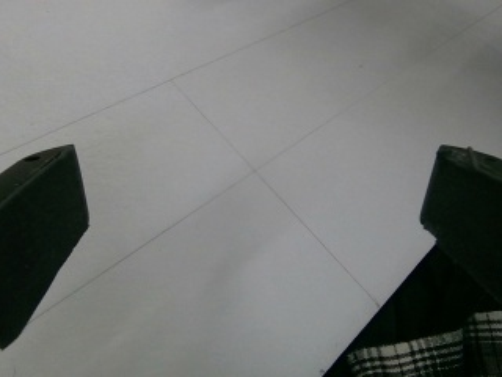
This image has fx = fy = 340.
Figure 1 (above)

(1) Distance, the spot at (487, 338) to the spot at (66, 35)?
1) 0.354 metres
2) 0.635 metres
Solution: 1)
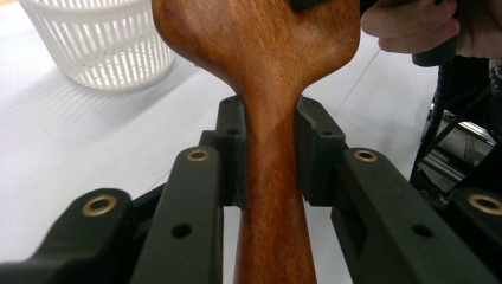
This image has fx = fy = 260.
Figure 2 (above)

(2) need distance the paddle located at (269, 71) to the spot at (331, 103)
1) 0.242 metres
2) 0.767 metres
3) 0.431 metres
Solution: 1)
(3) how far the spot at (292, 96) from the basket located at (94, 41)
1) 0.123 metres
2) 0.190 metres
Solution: 2)
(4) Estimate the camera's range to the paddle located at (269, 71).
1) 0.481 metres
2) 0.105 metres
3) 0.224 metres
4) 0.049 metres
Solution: 2)
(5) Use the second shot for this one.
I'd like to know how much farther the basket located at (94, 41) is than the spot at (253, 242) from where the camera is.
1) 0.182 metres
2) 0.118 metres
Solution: 2)
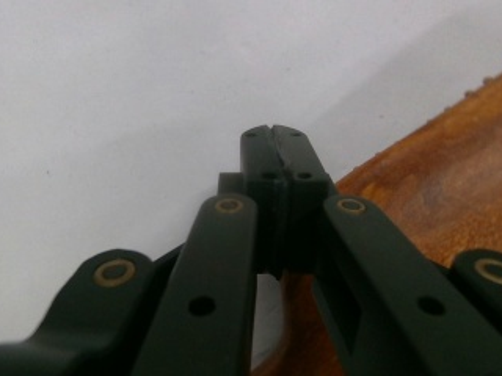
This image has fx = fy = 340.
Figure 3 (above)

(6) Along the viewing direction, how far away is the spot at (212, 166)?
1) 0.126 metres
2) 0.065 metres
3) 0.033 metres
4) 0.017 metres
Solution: 1)
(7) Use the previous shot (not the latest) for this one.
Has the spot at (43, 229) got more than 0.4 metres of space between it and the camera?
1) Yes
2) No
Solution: 2)
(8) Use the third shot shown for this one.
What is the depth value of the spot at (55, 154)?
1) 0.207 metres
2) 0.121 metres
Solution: 2)
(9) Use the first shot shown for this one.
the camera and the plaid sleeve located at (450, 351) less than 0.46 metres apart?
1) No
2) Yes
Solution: 2)
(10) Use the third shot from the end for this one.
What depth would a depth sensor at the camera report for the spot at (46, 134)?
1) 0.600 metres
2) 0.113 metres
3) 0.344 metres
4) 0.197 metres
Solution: 4)
